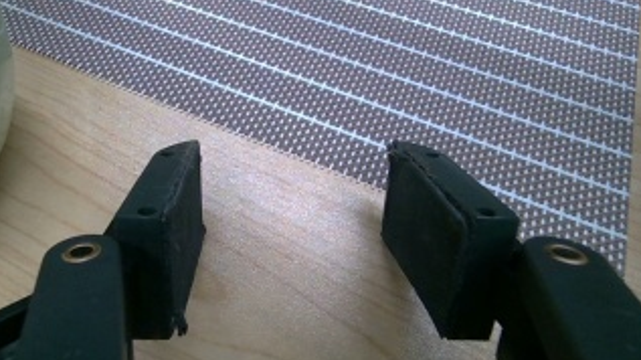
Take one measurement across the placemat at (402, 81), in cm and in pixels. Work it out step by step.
True size ≈ 17.3 cm
Opposite edges: (61, 61), (634, 96)
Apparent size = sqrt((634 - 61)^2 + (96 - 61)^2) = 574 px
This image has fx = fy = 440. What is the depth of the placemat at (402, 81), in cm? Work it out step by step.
Depth = focal length * true size / apparent size = 440 * 17.3 / 574 = 13.3 cm
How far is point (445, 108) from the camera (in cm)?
12.7
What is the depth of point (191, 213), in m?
0.086
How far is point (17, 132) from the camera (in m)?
0.125
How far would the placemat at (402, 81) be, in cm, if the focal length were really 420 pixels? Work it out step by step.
Depth = focal length * true size / apparent size = 420 * 17.3 / 574 = 12.7 cm
